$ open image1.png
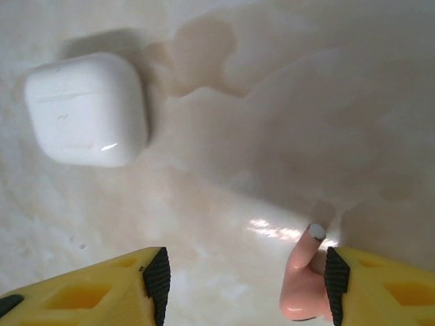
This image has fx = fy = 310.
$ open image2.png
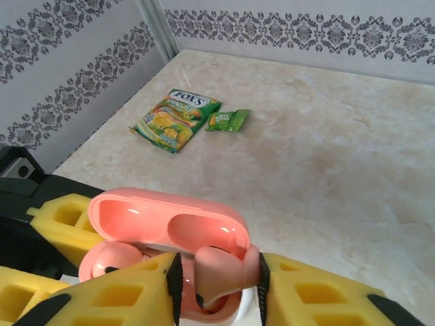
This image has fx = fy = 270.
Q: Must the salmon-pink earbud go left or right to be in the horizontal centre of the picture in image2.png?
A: right
